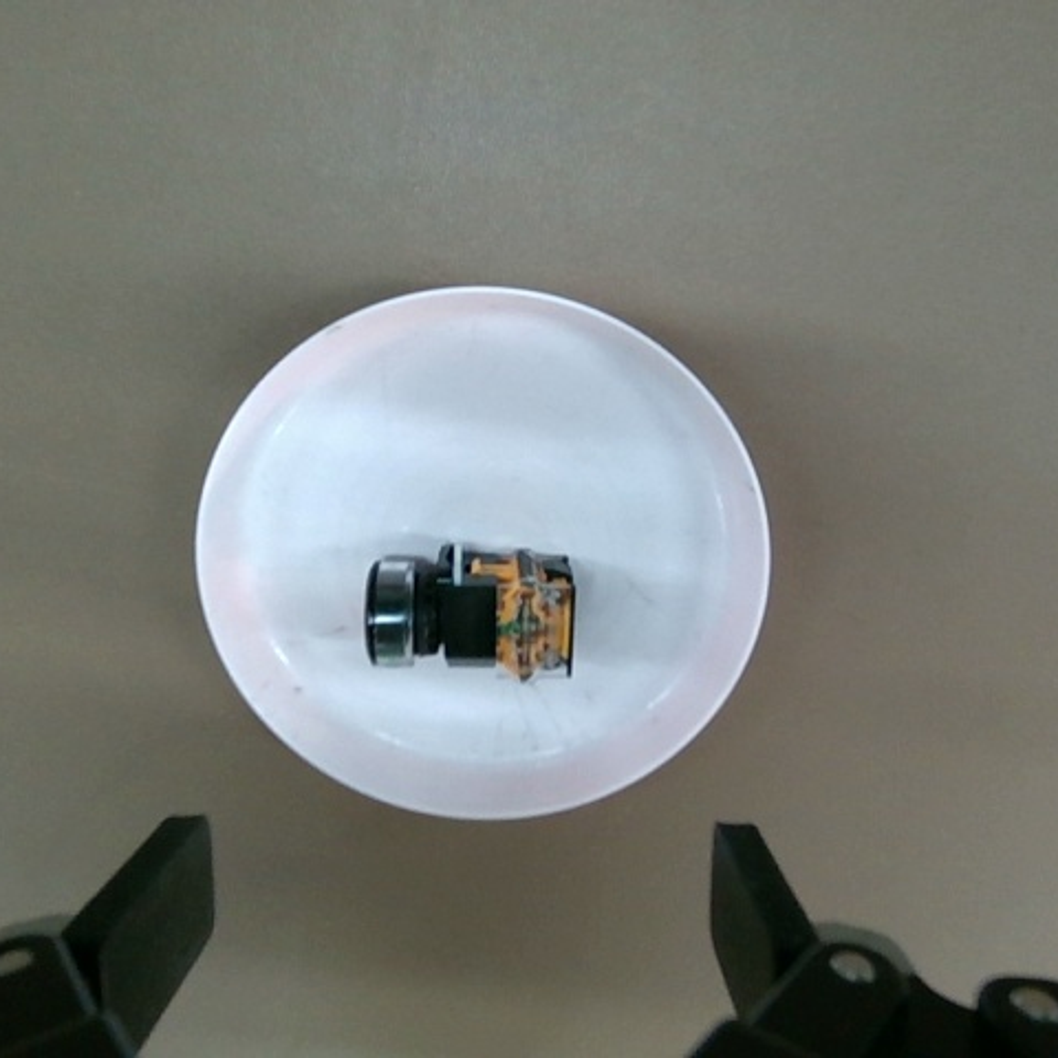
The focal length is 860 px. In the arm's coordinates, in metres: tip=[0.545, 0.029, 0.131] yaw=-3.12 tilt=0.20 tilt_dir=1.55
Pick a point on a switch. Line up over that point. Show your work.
Switch: pixel (479, 616)
Where the gripper would land: (490, 614)
Gap right in the image ~ -0.003 m
Gap up in the image ~ 0.000 m
Image right, in the arm's axes = (cos(yaw), sin(yaw)) = (cos(-3.12), sin(-3.12)) = (-1.000, -0.022)
Image up, in the arm's axes = (-sin(yaw), cos(yaw)) = (0.022, -1.000)
Move = gap right * image right + gap up * image up = -0.003 * (-1.000, -0.022) + 0.000 * (0.022, -1.000) = (0.003, 0.000) m
Target = tip + move = (0.545, 0.029) + (0.003, 0.000) = (0.548, 0.029) m
Length of the move = sqrt(0.003**2 + 0.000**2) = 0.003 m
Lined up already (within 0.02 m)? 0.003 < 0.02, so yes
